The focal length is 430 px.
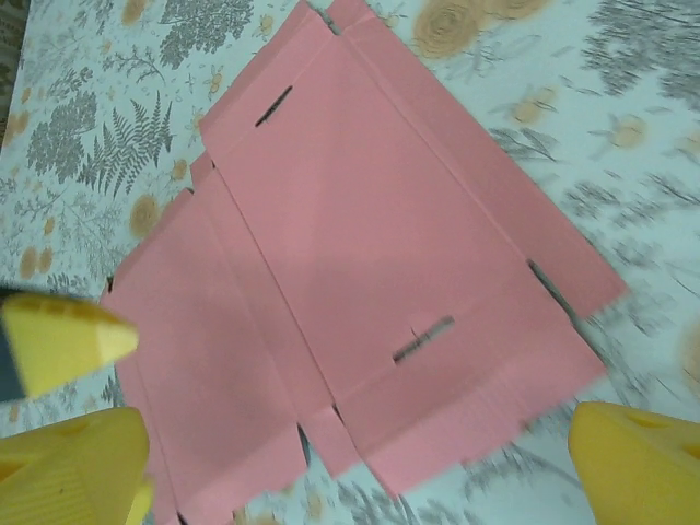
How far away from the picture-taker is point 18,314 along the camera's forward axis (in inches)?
8.01

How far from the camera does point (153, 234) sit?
366 millimetres

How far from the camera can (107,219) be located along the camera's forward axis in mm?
407

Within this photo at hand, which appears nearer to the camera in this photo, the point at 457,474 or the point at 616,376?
the point at 616,376

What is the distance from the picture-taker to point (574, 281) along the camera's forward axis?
19.4 centimetres

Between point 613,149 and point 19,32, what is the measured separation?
0.827 metres

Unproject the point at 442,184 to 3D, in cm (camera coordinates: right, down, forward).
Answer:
(4.9, -4.3, 23.5)

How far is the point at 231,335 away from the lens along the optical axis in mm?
300

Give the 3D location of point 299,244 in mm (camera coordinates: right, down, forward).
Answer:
(-35, -12, 281)

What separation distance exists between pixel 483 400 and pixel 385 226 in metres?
0.107

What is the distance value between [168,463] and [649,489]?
325 millimetres

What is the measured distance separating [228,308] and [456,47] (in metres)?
0.225

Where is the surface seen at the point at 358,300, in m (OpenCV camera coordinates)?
(0.003, 0.022, 0.252)

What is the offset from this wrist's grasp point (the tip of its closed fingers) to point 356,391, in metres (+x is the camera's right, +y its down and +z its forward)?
(0.000, 0.038, 0.150)

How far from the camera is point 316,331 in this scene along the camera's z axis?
0.864ft

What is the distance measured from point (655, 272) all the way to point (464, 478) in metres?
0.128

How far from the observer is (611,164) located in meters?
0.193

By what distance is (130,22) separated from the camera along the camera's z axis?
0.441 meters

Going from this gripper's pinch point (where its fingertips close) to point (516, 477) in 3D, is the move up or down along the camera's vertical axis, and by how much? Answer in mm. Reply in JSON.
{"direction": "down", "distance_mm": 63}

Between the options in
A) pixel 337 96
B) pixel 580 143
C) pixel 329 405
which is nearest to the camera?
pixel 580 143

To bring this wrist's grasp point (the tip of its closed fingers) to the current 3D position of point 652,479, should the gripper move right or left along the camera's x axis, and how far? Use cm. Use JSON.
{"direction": "right", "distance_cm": 4.9}

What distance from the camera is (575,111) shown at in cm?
20.4

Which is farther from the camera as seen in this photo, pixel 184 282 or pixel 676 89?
pixel 184 282

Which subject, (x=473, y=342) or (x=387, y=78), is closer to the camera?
(x=473, y=342)

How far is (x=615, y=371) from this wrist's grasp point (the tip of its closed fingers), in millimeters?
142

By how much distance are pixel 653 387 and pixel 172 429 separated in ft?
1.001

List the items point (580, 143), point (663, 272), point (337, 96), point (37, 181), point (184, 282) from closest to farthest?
point (663, 272)
point (580, 143)
point (337, 96)
point (184, 282)
point (37, 181)
